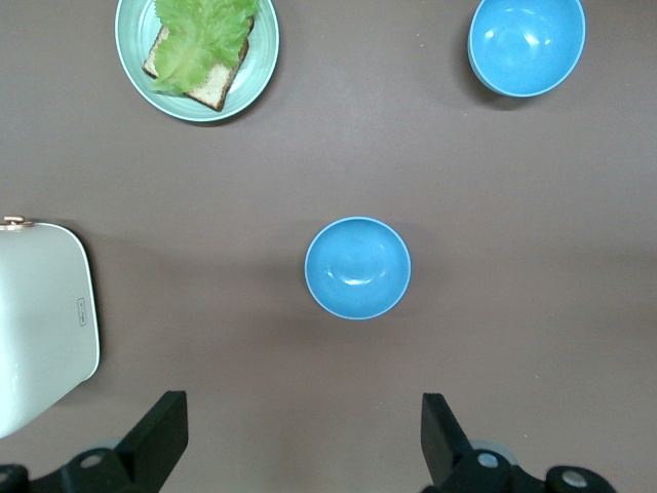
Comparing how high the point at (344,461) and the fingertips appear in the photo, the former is lower.
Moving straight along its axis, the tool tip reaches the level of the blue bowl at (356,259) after 39 cm.
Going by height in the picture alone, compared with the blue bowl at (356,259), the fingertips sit lower.
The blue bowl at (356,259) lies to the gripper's right.
